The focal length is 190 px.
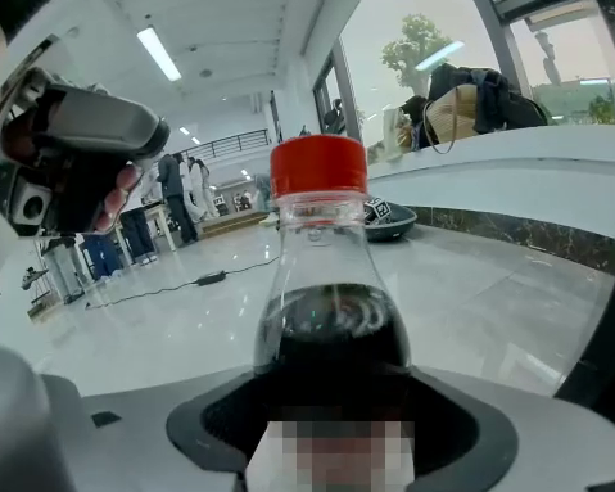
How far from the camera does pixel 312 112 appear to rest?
8.569ft

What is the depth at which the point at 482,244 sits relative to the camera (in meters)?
0.52

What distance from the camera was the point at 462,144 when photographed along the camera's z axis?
0.57 metres

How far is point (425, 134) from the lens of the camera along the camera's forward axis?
74.8 centimetres

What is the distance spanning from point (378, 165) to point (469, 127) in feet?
2.22

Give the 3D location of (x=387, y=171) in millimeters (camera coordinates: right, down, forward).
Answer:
(485, -478, 1124)

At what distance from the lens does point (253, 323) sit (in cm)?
42.3

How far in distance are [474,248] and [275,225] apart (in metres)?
2.02

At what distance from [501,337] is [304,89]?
3.42 metres

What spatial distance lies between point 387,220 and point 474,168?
0.41m

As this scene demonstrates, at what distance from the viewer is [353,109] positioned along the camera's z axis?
69.45 inches

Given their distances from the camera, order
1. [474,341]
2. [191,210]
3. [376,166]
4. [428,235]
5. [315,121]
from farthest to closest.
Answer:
[191,210] → [315,121] → [376,166] → [428,235] → [474,341]

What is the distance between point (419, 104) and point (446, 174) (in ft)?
1.44

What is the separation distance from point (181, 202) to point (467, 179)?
353.4cm

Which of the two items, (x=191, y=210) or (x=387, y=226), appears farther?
(x=191, y=210)

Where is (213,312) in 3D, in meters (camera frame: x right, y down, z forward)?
(-0.271, 0.183, 0.513)

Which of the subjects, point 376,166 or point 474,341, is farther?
point 376,166

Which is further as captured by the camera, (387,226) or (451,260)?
(387,226)

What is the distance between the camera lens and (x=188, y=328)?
0.46 metres

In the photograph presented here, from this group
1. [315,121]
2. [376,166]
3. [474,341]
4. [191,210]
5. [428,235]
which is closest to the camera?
[474,341]

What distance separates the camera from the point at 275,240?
1.35 metres

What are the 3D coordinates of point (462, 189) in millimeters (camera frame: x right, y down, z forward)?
(620, -250, 634)

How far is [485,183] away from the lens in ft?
1.72
